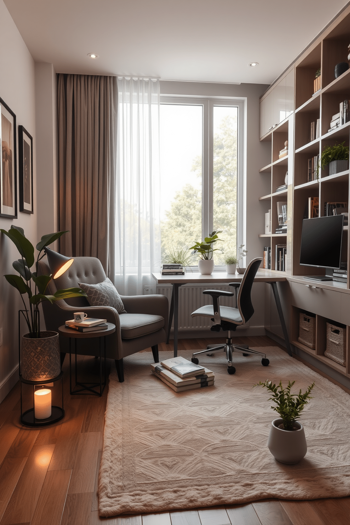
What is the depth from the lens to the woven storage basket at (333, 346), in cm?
288.5
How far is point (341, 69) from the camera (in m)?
2.838
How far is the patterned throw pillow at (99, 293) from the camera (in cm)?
313.7
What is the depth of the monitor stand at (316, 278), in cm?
320.3
